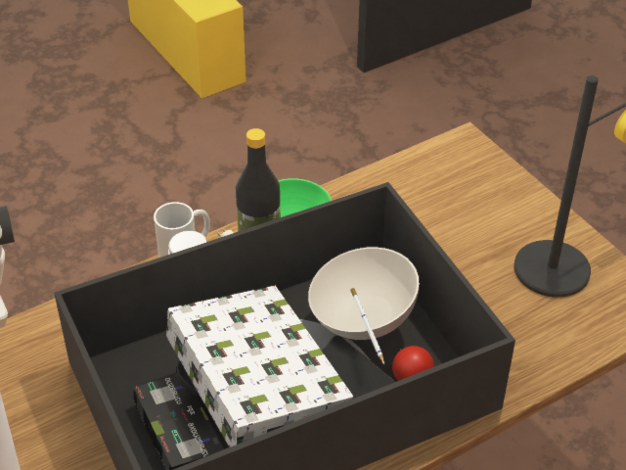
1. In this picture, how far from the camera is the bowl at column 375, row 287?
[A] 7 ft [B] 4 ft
[A]
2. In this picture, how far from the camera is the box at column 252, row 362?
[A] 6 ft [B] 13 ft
[A]
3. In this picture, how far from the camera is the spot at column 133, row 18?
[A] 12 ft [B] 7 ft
[A]
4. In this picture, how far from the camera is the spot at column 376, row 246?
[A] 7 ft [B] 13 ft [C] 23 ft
[A]
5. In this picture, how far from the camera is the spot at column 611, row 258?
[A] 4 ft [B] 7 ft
[B]
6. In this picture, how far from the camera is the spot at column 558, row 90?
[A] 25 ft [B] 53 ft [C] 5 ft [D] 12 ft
[D]
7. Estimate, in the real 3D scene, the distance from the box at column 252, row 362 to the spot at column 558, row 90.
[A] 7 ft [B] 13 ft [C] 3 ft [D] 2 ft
[A]
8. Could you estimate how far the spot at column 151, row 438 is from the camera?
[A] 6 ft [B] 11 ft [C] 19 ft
[A]
